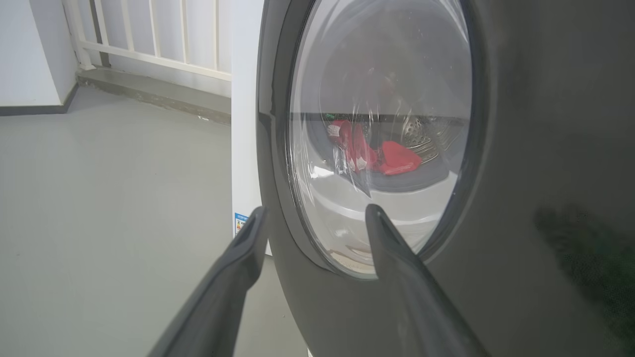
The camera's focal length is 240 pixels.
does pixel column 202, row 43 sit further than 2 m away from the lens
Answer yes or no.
no
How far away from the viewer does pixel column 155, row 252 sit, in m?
0.615 m, roughly.
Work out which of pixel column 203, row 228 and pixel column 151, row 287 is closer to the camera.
Pixel column 151, row 287, it seems.
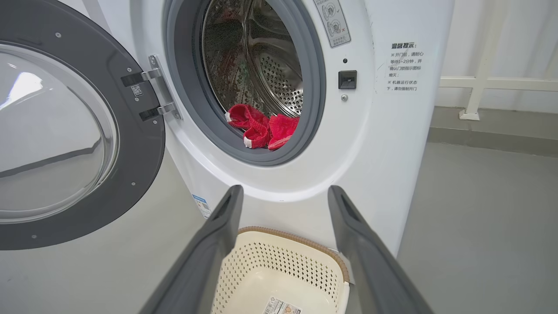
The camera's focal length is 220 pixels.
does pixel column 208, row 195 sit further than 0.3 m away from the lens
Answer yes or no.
yes
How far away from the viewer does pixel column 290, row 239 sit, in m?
0.480 m, roughly.
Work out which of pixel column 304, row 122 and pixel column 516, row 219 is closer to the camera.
Pixel column 304, row 122, it seems.
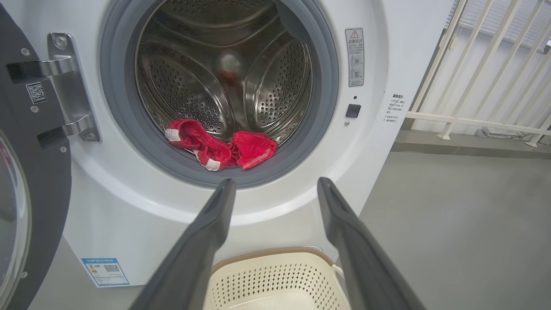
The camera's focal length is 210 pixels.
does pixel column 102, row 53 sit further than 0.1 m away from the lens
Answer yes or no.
yes
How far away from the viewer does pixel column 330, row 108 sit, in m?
0.345 m, roughly.
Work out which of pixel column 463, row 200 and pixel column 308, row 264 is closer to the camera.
Pixel column 308, row 264, it seems.
